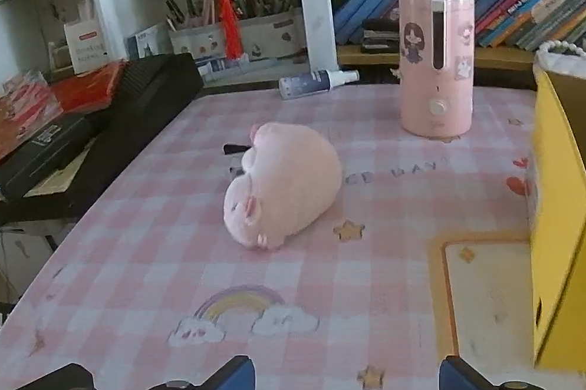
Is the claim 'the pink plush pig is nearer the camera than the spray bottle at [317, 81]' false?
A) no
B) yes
A)

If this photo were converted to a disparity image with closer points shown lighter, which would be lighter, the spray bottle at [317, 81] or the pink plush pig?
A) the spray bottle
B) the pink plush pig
B)

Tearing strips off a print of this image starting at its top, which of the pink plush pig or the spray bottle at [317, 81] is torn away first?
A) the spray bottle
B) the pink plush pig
A)

